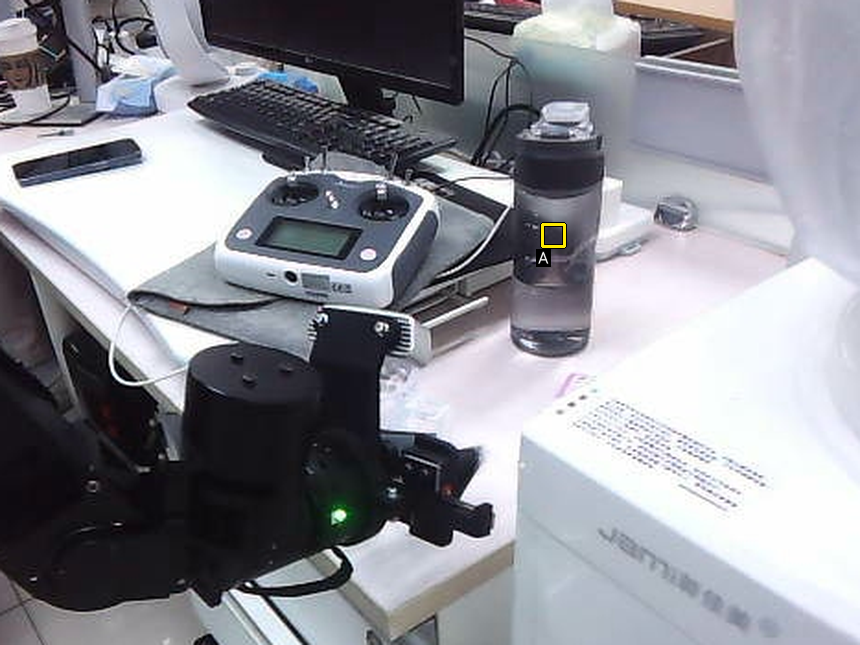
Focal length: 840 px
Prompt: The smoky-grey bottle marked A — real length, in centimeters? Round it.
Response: 21 cm

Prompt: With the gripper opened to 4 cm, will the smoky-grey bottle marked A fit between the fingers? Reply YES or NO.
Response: NO

